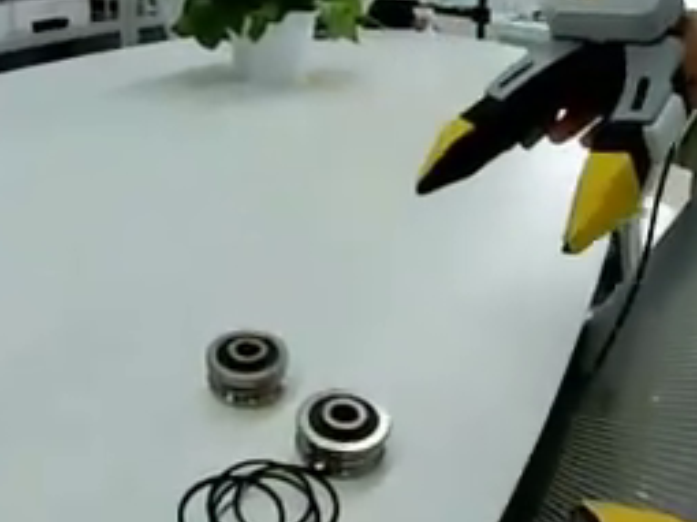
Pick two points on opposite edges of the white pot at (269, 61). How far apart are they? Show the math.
Actual size ~ 13.0 cm
Edges: (233, 47), (310, 47)
Size in the image = 310 - 233 = 77 px
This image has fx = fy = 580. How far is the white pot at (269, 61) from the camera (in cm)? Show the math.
Depth = focal length * actual size / size in the image = 580 * 13.0 / 77 = 97.9 cm
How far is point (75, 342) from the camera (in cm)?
31.6
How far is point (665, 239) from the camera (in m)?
0.334
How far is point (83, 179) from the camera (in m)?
0.548
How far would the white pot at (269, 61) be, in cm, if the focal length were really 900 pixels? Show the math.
Depth = focal length * actual size / size in the image = 900 * 13.0 / 77 = 151.9 cm
